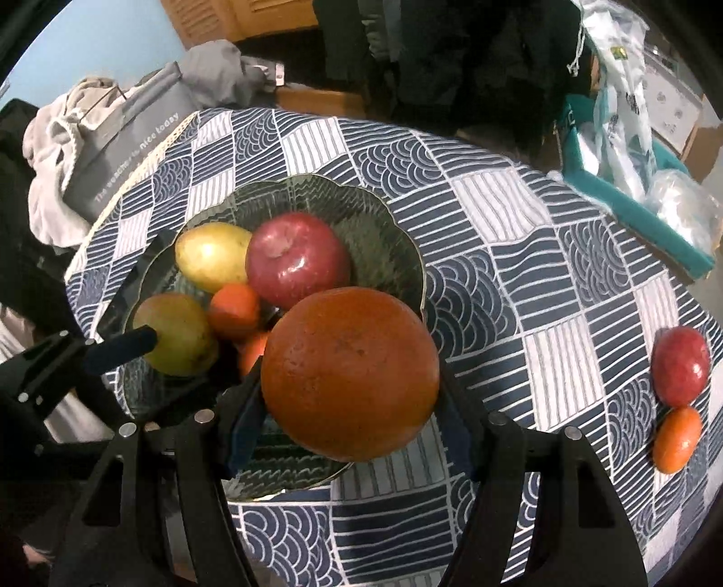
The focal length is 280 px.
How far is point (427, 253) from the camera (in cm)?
20.0
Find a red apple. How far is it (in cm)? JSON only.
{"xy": [296, 262], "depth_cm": 16.9}
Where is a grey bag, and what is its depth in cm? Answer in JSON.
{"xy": [131, 149], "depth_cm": 34.4}
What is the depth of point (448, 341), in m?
0.164
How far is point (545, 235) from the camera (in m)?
0.181
